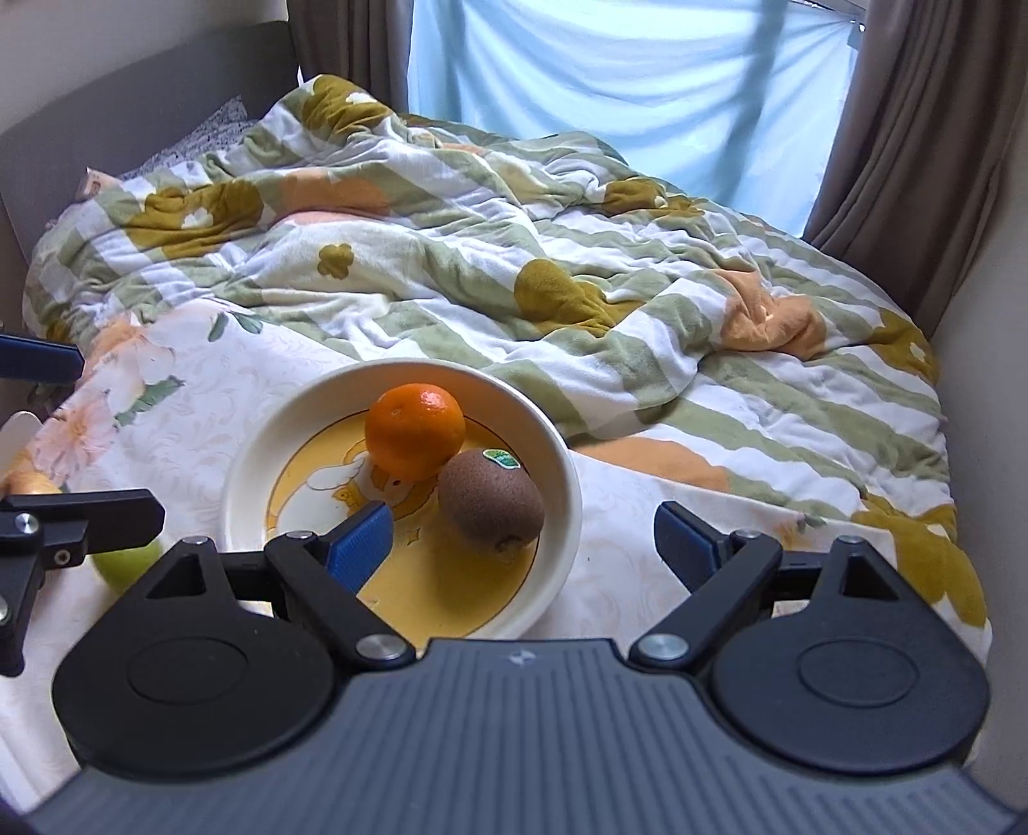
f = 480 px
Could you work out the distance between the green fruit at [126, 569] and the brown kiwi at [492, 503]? The estimated distance from the brown kiwi to the green fruit is 8.1 in.
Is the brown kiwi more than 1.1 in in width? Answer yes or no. Yes.
